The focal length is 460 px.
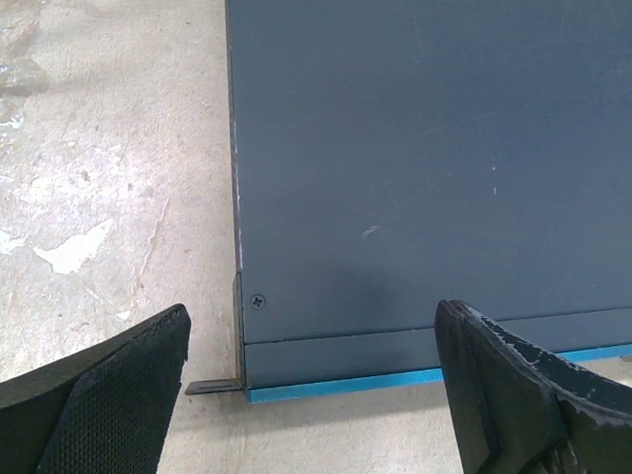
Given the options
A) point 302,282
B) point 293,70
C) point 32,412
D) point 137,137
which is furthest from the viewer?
point 137,137

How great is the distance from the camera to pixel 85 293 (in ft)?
0.649

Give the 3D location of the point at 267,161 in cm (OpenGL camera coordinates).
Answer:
(-1.9, 2.9, -18.1)

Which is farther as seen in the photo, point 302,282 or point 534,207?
point 534,207

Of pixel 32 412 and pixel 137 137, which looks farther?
pixel 137 137

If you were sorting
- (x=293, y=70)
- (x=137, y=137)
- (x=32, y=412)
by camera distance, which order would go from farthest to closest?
(x=137, y=137)
(x=293, y=70)
(x=32, y=412)

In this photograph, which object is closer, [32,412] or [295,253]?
[32,412]

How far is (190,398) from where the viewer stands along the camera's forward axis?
0.196 metres

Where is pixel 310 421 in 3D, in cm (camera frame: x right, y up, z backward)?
(-0.2, -8.1, -20.3)

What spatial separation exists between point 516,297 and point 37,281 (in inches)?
7.83

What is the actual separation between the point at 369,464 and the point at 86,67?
0.223m

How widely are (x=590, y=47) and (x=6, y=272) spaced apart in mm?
294

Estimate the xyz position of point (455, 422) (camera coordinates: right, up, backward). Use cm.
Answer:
(3.9, -5.2, -12.6)

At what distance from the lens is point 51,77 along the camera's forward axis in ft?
0.710

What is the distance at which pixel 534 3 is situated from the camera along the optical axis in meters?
0.230

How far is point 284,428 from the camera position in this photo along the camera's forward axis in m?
0.200

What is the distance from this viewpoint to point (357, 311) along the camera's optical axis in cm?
17.4

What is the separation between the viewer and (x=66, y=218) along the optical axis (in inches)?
8.01

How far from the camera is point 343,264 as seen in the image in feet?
0.582

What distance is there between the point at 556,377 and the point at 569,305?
5.07 inches

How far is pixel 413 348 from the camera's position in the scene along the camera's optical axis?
175mm

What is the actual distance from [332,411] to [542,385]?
0.465 ft

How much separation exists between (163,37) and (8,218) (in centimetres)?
11.1
